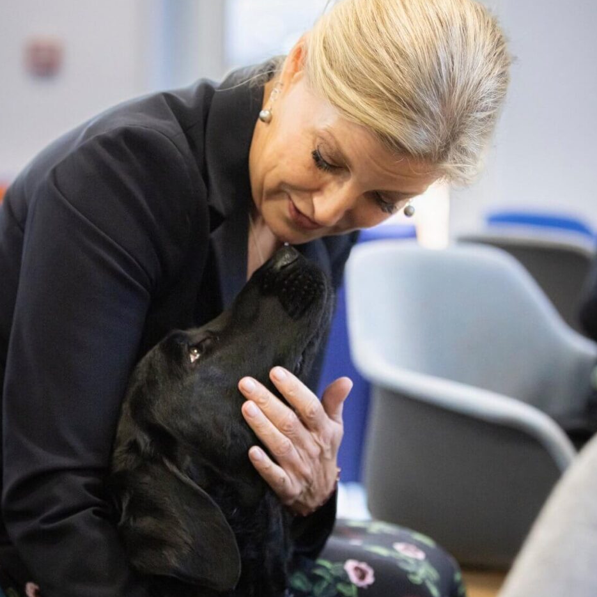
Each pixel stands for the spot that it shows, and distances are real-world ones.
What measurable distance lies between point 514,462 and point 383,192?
102cm

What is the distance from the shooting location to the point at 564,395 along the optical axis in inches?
94.6

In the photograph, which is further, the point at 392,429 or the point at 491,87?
the point at 392,429

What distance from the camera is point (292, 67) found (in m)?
1.21

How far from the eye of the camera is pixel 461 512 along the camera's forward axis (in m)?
2.09

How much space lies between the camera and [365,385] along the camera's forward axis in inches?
109

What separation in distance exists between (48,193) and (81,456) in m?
0.30

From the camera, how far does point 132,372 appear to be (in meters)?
1.18

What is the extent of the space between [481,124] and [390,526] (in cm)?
69

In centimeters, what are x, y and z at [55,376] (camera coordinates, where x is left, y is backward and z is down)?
(27, -103, 9)

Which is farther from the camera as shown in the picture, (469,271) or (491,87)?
(469,271)

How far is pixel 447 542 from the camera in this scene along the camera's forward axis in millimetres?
2137

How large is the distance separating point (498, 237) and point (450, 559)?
165 cm

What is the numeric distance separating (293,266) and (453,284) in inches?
47.8

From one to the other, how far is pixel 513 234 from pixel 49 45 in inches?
102

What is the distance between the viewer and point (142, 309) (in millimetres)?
1107

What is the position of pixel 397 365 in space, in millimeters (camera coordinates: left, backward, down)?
(-236, -2225, 159)

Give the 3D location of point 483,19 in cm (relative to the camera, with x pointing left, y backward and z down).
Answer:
(-22, -112, -33)

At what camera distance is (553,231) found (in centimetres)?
358

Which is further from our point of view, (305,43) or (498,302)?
(498,302)

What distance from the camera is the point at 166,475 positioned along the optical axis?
111 cm
